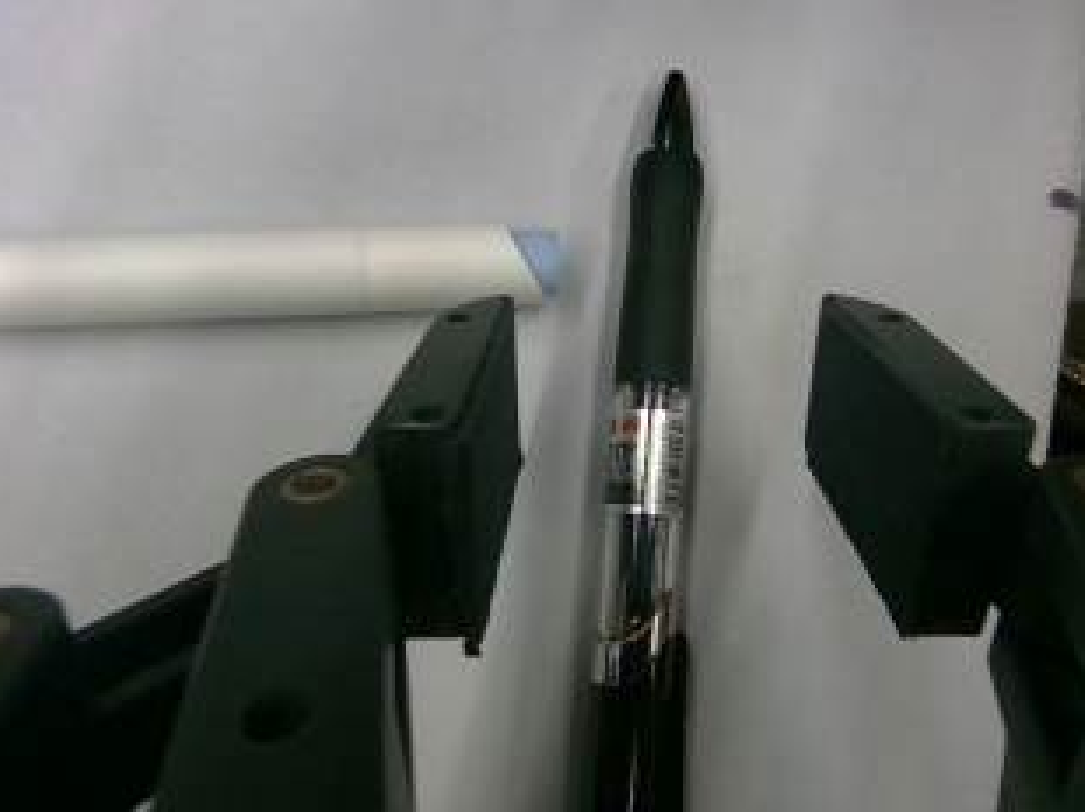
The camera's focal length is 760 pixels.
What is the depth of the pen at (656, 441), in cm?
11.4
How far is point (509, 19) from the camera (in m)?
0.128
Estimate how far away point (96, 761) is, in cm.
5.6
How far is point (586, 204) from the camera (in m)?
0.124
